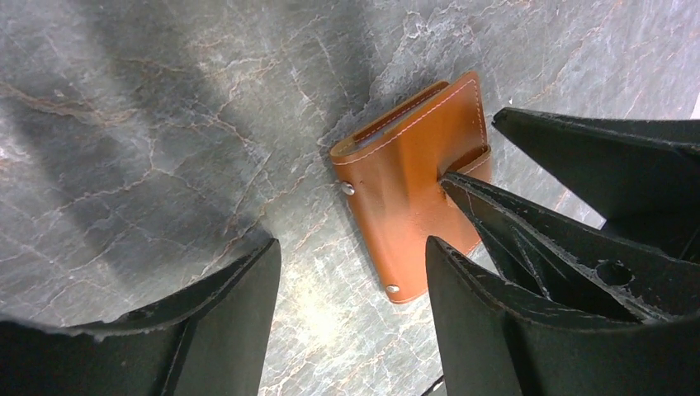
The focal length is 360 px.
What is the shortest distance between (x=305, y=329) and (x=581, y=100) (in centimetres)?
25.4

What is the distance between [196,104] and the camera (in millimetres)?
113

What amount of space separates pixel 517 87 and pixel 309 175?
14.3cm

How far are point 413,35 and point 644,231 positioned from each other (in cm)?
13.0

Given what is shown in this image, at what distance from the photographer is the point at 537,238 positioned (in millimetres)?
128

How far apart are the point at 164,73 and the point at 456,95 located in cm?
11.3

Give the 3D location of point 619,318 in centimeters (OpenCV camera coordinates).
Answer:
(8.1, 3.7, 10.9)

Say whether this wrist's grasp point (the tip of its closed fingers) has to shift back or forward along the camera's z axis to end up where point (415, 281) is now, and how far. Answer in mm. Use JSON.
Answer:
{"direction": "forward", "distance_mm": 45}

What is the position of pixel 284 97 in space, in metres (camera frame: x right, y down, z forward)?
(-0.026, -0.037, 0.130)

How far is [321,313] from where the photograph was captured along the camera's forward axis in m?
0.18

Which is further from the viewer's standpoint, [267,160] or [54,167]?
[267,160]

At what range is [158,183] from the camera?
0.12 m

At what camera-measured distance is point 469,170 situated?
0.18 metres

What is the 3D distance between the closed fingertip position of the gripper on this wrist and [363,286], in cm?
5.7

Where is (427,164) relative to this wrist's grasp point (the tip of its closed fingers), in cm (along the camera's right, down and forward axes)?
(3.4, -3.4, 1.4)

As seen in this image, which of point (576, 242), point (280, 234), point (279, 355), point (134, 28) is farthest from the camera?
point (279, 355)

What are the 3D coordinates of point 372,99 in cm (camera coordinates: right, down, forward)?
(0.7, -4.3, 15.3)

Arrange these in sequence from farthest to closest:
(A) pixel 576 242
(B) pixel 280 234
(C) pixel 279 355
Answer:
1. (C) pixel 279 355
2. (B) pixel 280 234
3. (A) pixel 576 242

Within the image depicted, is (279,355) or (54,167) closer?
(54,167)

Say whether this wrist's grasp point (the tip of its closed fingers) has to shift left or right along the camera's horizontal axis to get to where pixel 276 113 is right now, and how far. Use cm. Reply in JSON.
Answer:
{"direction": "left", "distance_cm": 2.7}

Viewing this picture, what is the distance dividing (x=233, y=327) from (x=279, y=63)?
0.286ft

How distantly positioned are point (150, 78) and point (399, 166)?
0.10m

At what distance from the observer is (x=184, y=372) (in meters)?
0.07

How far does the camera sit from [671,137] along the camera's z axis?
0.13 meters

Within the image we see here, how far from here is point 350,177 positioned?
0.484 ft

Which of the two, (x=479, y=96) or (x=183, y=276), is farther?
(x=479, y=96)

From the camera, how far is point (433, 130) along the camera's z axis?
0.16 m
